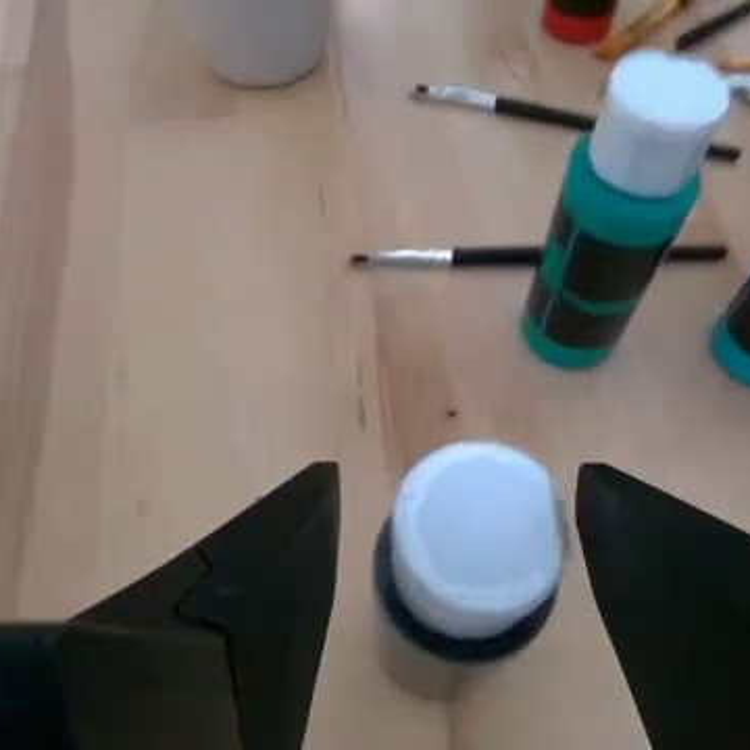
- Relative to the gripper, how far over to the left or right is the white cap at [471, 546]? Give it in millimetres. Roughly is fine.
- Right 1mm.
